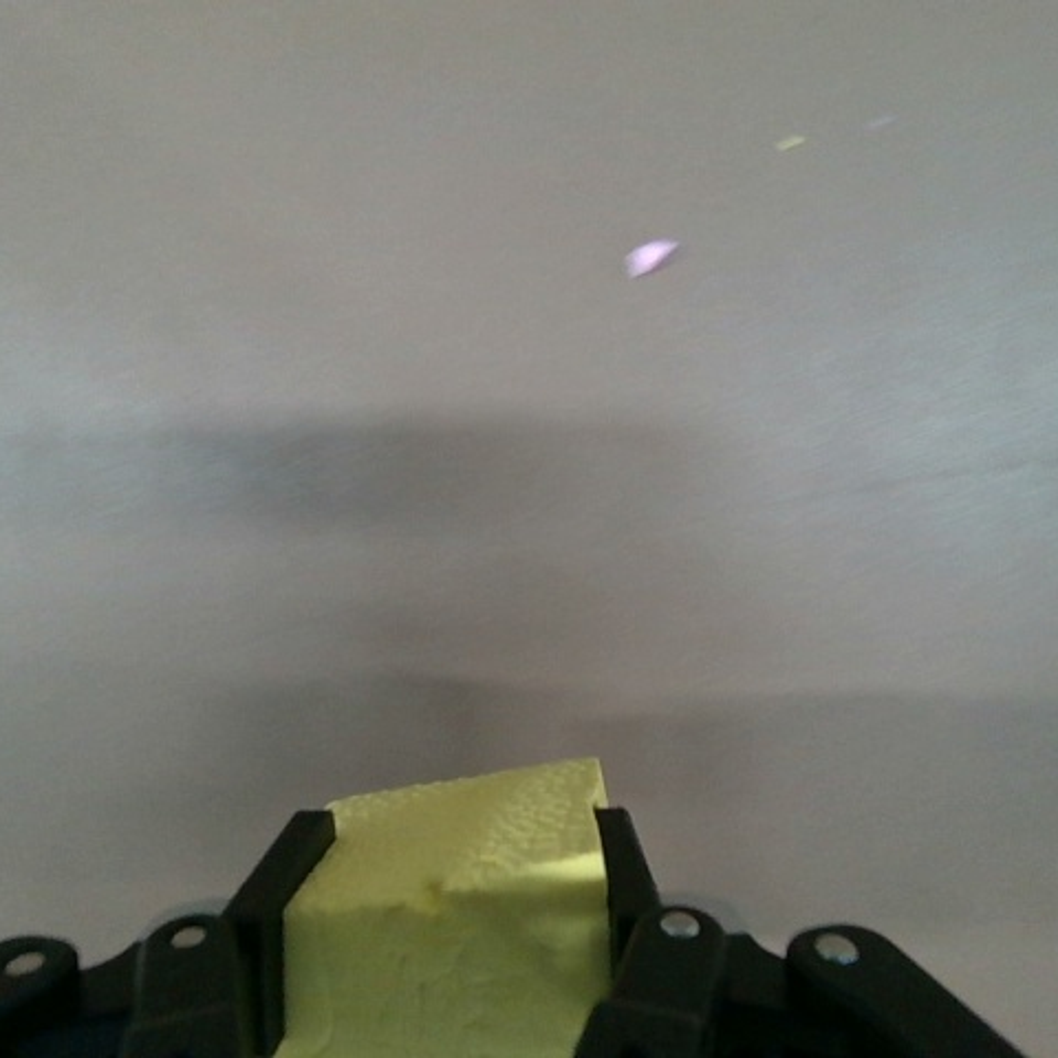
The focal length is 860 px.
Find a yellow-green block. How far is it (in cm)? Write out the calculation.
Location: (450, 920)
Endpoints: (287, 909), (605, 909)
Span in the image = 605 − 287 = 318 px
Real span ≈ 4.7 cm
Distance = focal length × real span ÷ span in the image = 860 × 4.7 ÷ 318 = 12.7 cm
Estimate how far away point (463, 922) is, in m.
0.125
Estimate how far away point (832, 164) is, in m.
0.219
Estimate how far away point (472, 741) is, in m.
0.250
